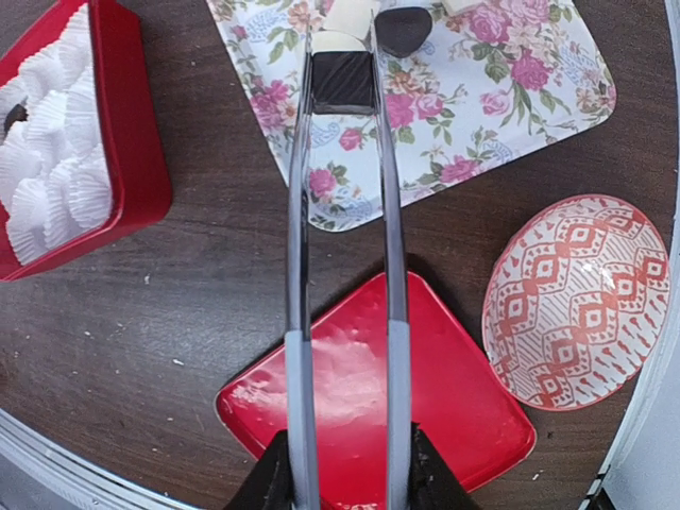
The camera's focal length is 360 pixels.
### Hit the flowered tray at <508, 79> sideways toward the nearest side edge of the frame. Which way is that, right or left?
right

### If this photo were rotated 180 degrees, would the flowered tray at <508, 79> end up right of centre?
no

